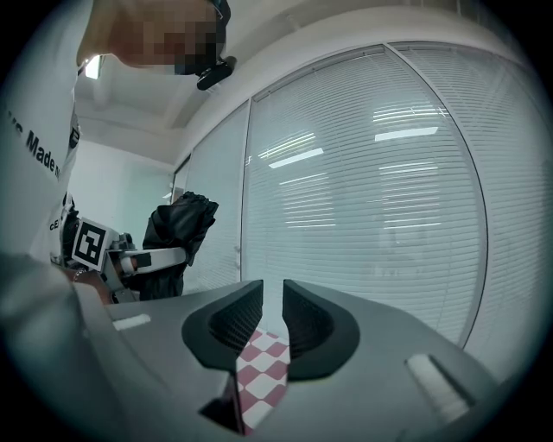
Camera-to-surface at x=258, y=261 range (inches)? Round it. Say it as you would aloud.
twenty-five inches
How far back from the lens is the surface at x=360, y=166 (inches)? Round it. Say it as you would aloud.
seventeen inches
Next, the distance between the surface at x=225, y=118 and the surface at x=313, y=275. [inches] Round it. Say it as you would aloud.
sixty-three inches
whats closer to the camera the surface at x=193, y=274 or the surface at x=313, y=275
the surface at x=313, y=275
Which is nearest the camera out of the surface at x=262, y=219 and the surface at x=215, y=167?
the surface at x=262, y=219
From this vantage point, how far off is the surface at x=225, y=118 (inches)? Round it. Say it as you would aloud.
forty-four inches
